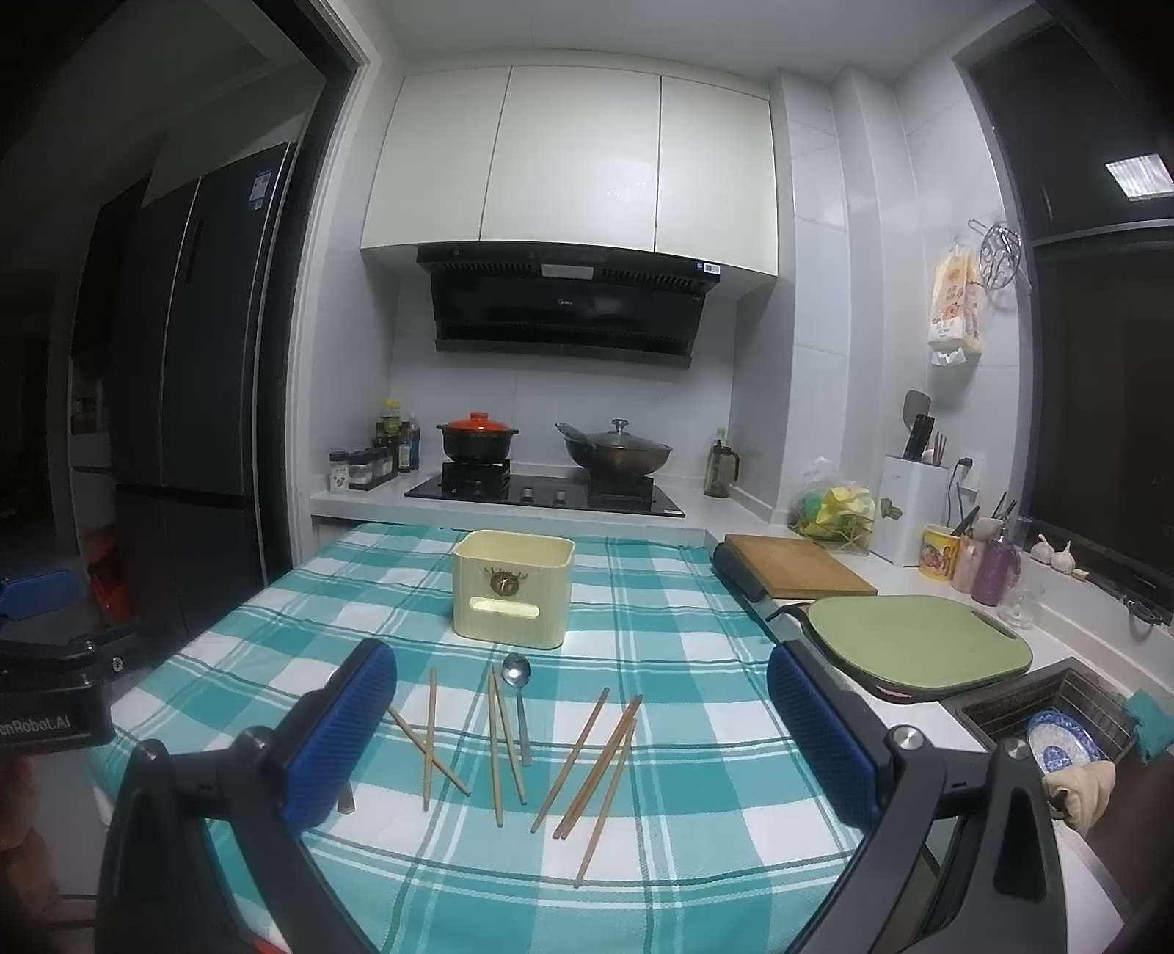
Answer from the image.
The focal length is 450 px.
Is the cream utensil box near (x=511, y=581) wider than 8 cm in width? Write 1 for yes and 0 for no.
1

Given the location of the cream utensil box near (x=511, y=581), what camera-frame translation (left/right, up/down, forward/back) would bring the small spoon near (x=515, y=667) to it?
left by 1.1 cm / up by 9.7 cm / forward by 5.9 cm

